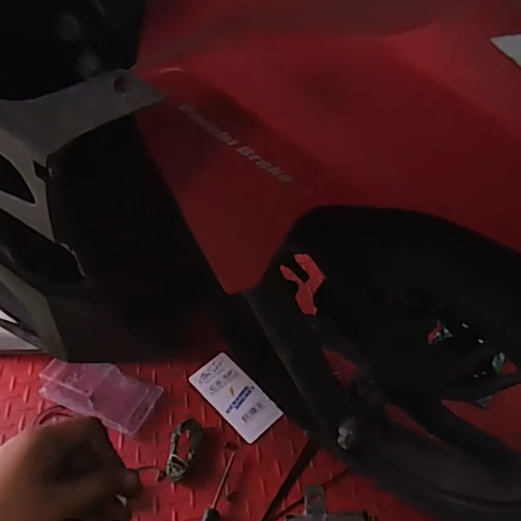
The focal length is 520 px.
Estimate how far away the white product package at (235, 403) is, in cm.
78.2
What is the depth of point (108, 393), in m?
0.750
